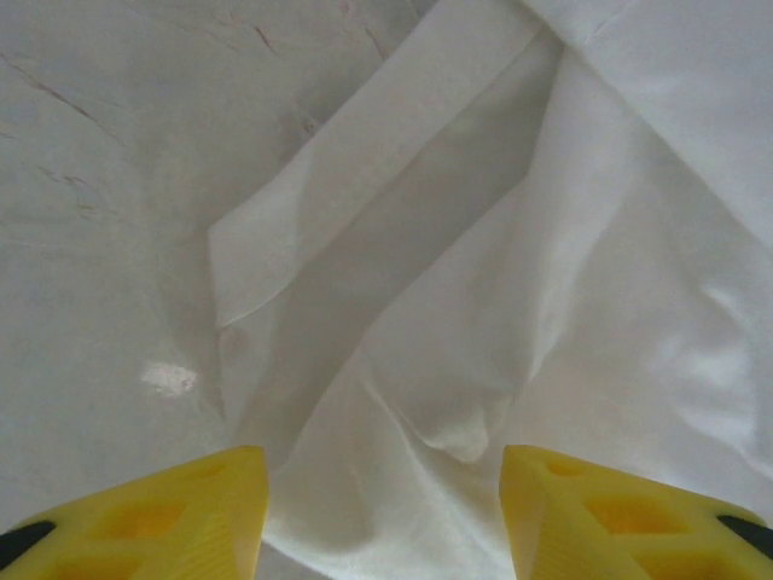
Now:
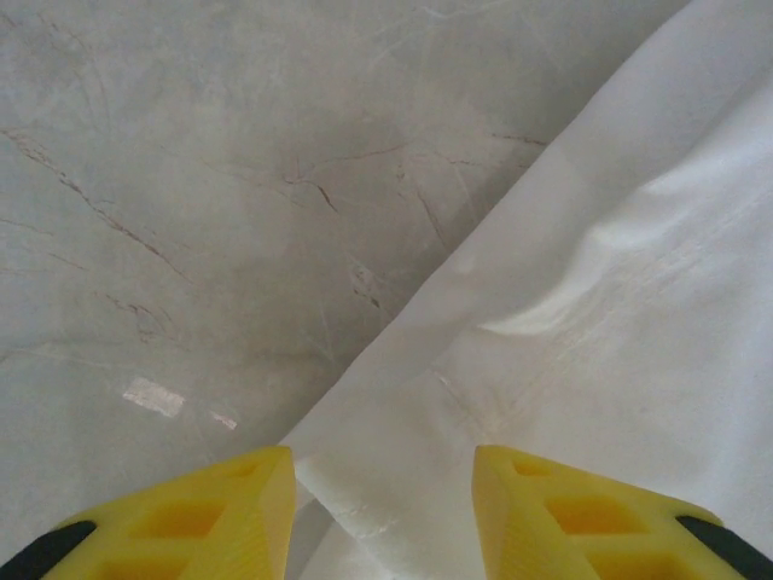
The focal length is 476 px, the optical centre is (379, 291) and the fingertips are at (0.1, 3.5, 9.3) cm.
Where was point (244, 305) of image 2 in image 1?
[186, 169]
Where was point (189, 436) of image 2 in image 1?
[145, 320]
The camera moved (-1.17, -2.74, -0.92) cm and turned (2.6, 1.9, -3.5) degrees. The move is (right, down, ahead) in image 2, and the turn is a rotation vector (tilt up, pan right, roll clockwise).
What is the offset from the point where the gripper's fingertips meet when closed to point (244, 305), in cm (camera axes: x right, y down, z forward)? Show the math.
In image 1: (186, 169)
Lens distortion: small
Corrected for the turn = (186, 169) rotated by (-2.6, -1.9, 3.5) degrees = (177, 178)
Disparity in y = 178 - 305 = -127 px
Pixels from centre = 178 - 291 = -113 px
Depth = (focal length * move down - pixels from centre * move ahead) / disparity = (476 * (-2.74) - (-113) * (-0.92)) / (-127) = (-1304.24 - 103.96) / (-127) = -1408.2 / (-127) = 11.1 cm
Right of the camera = (x - centre x) * depth / focal length = (244 - 379) * 11.1 / 476 = -3.1 cm
Down from the camera = (y - centre y) * depth / focal length = (305 - 291) * 11.1 / 476 = 0.3 cm
Offset = (right, down, depth) - fingertips = (-3.1, 0.3, 11.1) - (0.1, 3.5, 9.3) = (-3.2, -3.2, 1.8) cm
Between the fingers? no
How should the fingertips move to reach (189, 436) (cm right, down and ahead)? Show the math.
In image 1: (145, 320)
Lens distortion: small
Corrected for the turn = (145, 320) rotated by (-2.6, -1.9, 3.5) degrees = (122, 327)
Disparity in y = 327 - 436 = -109 px
Pixels from centre = 327 - 291 = 36 px
Depth = (focal length * move down - pixels from centre * move ahead) / disparity = (476 * (-2.74) - 36 * (-0.92)) / (-109) = (-1304.24 - (-33.12)) / (-109) = -1271.12 / (-109) = 11.7 cm
Right of the camera = (x - centre x) * depth / focal length = (189 - 379) * 11.7 / 476 = -4.7 cm
Down from the camera = (y - centre y) * depth / focal length = (436 - 291) * 11.7 / 476 = 3.6 cm
Offset = (right, down, depth) - fingertips = (-4.7, 3.6, 11.7) - (0.1, 3.5, 9.3) = (-4.8, 0.1, 2.4) cm
Between the fingers? no
